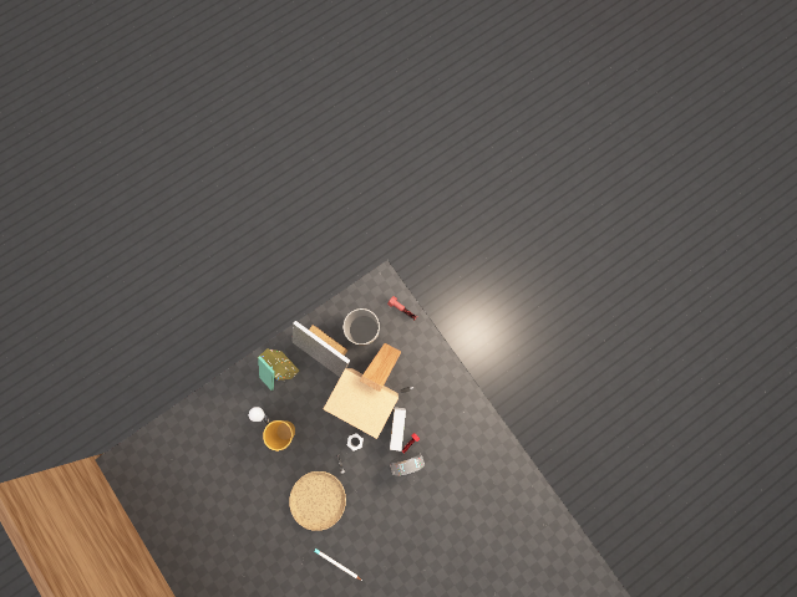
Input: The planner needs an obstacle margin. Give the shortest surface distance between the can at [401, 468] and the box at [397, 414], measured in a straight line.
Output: around 0.022 metres
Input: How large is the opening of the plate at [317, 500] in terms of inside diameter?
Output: around 0.140 metres
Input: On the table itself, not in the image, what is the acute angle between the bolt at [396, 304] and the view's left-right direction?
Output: around 36 degrees
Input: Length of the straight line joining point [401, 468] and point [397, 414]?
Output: around 0.128 metres
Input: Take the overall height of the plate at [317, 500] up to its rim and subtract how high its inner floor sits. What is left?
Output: around 0.016 metres
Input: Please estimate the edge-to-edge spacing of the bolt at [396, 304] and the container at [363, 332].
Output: around 0.053 metres
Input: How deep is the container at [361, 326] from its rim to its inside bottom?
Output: around 0.101 metres
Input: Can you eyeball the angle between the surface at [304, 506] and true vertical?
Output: around 89 degrees
